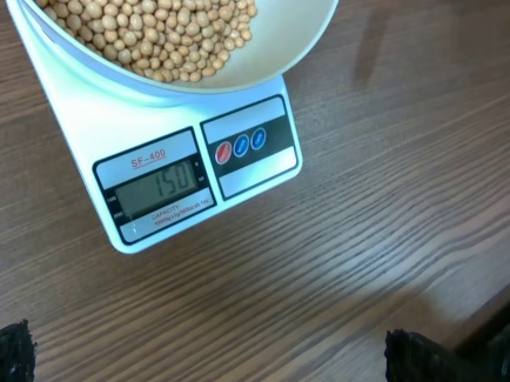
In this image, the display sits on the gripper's left.
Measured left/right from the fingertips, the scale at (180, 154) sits 2.5 cm to the left.
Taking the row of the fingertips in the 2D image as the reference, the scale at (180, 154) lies above it.
